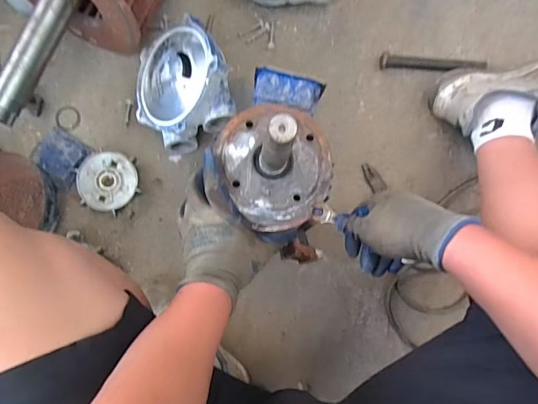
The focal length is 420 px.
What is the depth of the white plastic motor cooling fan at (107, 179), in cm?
83.8
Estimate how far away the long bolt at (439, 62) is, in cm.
85.7
